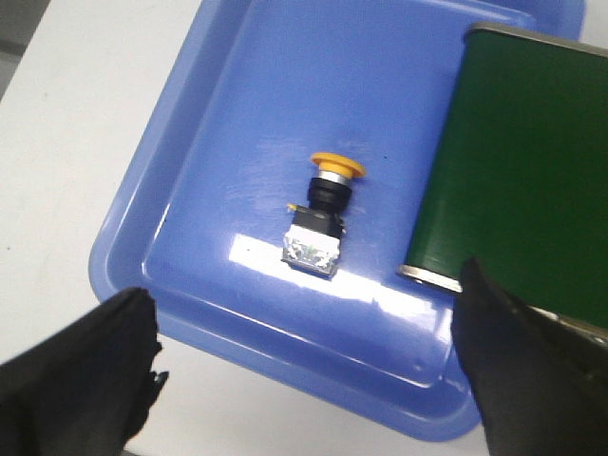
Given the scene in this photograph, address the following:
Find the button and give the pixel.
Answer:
(323,214)

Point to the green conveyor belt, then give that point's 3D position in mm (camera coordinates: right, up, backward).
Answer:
(522, 171), at (121, 20, -260)

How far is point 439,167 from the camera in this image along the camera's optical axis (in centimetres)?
26.9

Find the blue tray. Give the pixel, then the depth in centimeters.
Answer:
[191, 142], 34.8 centimeters

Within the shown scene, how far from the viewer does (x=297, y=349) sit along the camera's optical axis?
0.303 metres

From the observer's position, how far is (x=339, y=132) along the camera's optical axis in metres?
0.343

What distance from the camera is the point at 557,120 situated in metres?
0.266

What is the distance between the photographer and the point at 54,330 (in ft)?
1.067

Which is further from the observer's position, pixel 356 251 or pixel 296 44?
pixel 296 44

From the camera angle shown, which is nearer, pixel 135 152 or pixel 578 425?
pixel 578 425

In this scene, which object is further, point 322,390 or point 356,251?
point 356,251

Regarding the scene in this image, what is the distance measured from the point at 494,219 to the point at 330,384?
134mm

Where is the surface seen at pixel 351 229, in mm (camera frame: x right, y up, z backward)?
(33, -16, -325)

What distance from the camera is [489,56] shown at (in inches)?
10.96

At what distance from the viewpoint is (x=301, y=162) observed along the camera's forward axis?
340 millimetres

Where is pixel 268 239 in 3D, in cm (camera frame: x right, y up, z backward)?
(-2.6, -2.3, -32.9)

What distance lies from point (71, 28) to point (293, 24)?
18.3cm

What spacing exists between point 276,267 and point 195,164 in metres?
0.099

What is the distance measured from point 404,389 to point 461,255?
10.0 cm

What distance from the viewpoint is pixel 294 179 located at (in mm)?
337
